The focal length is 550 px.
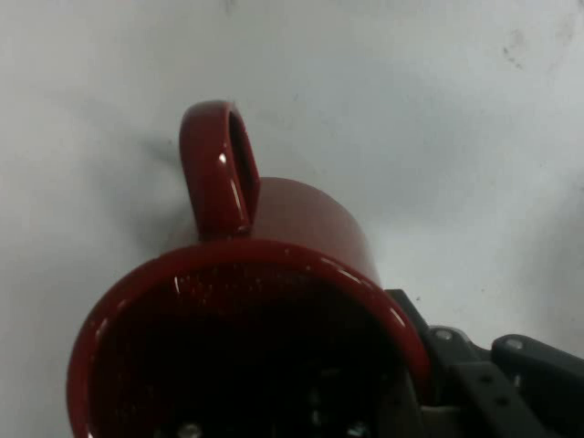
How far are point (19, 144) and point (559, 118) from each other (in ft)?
0.747

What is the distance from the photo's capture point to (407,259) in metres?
0.240

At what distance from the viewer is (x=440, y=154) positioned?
9.14 inches

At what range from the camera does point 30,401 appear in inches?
10.28

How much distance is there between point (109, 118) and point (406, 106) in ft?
0.412

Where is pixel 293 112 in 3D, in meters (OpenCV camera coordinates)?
(0.000, -0.045, 0.233)

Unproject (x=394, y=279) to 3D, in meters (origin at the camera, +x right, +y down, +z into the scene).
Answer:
(0.045, 0.027, 0.242)

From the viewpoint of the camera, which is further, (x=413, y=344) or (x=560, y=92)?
(x=560, y=92)

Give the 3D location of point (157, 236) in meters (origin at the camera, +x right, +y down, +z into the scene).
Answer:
(-0.060, 0.008, 0.244)

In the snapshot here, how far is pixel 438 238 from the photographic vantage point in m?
0.238

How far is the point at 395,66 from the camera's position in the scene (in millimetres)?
227

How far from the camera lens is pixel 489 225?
23.6 centimetres

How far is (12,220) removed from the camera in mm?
247

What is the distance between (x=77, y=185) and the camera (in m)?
0.243

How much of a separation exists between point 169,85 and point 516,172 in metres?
0.150

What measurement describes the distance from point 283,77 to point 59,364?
166mm

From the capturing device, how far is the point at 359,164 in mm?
235

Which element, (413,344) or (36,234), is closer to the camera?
(413,344)

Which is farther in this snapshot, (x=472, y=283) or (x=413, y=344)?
(x=472, y=283)

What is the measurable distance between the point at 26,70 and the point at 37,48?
0.011 m

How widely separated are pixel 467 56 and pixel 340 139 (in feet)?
0.198
